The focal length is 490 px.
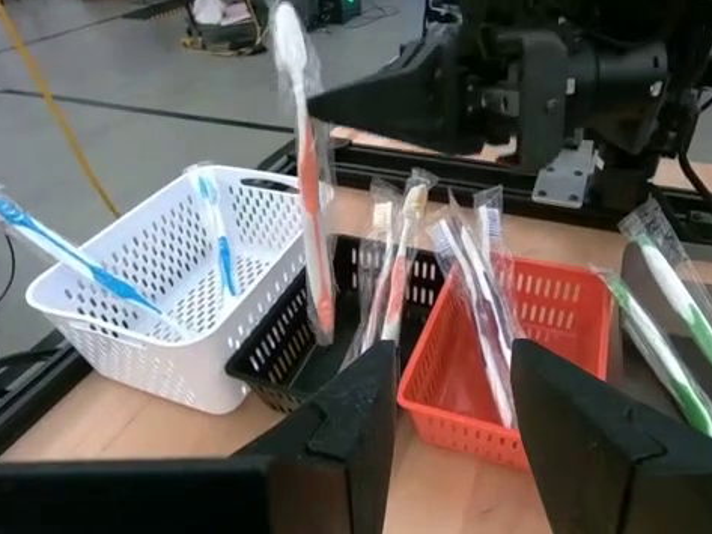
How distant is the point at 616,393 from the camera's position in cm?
7.3

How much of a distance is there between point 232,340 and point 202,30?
15.133 feet

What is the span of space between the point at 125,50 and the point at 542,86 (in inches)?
199.64

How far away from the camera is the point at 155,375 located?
33.2 centimetres

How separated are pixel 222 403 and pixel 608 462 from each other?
30.7 cm

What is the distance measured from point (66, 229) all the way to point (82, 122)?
1.32m

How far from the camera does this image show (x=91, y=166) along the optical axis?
8.938ft

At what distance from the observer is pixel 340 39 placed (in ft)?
13.30

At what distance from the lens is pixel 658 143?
399 millimetres

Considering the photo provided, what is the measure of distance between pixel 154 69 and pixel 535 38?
14.166 feet

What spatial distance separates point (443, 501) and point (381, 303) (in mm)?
136

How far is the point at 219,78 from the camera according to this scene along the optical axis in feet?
11.96

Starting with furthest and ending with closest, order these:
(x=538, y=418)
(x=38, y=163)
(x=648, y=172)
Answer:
(x=38, y=163), (x=648, y=172), (x=538, y=418)

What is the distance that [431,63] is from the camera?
0.24 m

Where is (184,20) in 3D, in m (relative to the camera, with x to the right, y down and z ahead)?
(-1.725, -2.504, 5.131)

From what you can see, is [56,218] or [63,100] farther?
[63,100]

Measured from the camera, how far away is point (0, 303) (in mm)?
1851

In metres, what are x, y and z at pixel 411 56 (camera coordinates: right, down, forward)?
(0.031, -0.116, 0.266)

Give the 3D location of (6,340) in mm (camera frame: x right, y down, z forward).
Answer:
(-1128, 240, 1692)

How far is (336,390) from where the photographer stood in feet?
0.26

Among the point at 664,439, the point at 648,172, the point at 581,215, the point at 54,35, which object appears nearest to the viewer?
the point at 664,439

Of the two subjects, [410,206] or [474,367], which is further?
[410,206]

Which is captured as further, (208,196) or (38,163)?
(38,163)
